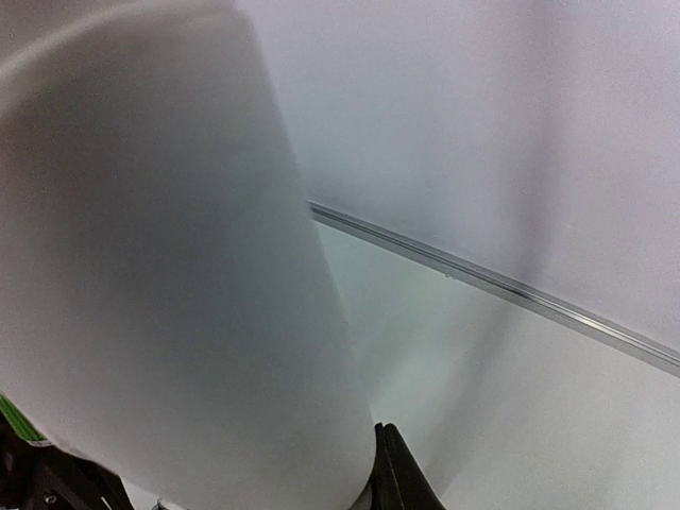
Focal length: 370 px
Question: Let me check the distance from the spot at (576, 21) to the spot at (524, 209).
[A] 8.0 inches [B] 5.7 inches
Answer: [A]

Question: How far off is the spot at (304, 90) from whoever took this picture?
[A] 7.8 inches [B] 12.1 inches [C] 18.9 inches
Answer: [C]

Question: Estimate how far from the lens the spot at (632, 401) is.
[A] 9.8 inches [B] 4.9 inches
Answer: [A]

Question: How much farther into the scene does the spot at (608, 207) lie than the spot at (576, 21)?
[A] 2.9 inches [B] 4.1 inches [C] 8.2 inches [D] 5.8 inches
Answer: [A]

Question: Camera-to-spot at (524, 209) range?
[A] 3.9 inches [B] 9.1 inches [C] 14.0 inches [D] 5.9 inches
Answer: [C]

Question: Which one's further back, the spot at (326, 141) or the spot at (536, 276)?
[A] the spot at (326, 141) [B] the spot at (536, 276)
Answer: [A]

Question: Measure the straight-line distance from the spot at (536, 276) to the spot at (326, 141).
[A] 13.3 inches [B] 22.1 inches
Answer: [A]

